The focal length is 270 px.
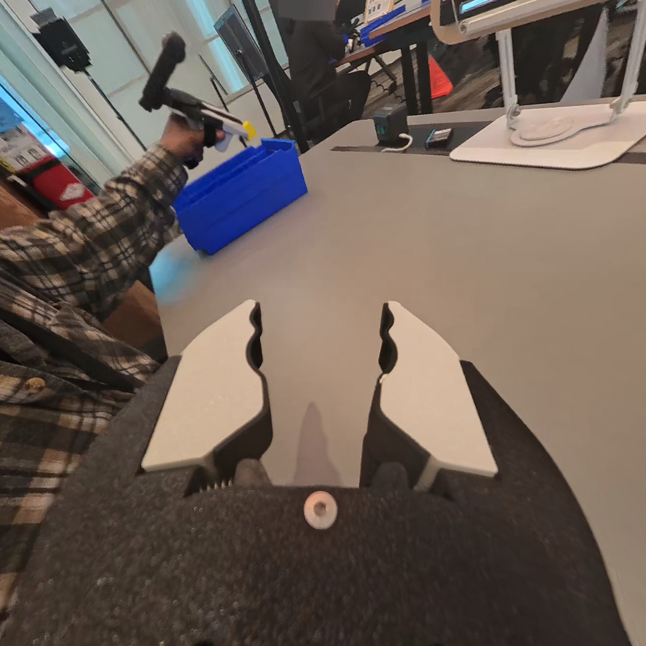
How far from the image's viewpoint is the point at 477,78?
2.960m

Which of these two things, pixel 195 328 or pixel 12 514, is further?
pixel 195 328

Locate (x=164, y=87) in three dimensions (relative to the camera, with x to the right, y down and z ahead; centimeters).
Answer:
(-28.0, -41.5, 47.8)

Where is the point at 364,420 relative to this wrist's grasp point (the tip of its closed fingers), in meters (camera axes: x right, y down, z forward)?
(0.036, 0.093, 0.089)

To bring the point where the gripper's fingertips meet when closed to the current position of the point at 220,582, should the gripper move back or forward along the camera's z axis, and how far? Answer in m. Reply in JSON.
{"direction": "back", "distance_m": 0.103}

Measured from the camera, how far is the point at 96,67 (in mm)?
3516

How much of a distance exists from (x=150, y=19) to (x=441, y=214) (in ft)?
18.213

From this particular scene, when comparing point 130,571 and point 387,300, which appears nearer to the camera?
point 130,571

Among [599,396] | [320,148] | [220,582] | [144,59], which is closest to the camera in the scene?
[220,582]

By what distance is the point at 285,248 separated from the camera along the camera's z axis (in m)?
0.486

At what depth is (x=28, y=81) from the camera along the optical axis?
3131mm

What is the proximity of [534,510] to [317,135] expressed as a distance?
295.9cm

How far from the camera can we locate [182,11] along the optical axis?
3.676 meters

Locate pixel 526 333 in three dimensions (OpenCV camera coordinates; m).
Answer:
(0.172, 0.009, 0.229)

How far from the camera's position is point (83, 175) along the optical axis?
3.634 metres

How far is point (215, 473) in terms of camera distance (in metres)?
0.064

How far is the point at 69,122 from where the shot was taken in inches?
135.22

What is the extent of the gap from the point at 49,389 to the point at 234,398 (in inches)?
12.29

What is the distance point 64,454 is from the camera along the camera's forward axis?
251mm

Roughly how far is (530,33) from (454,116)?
186.4 centimetres

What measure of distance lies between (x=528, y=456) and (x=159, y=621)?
2.96 inches

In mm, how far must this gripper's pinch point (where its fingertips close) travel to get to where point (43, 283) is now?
472

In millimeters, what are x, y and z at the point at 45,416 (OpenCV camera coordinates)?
(-263, 89, 256)

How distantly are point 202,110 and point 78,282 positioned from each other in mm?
378

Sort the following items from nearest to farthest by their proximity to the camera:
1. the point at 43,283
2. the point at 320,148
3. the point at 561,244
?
the point at 561,244, the point at 43,283, the point at 320,148

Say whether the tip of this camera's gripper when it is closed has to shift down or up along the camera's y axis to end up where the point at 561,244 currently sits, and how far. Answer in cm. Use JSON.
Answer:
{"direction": "up", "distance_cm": 6.9}

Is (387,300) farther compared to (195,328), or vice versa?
(195,328)
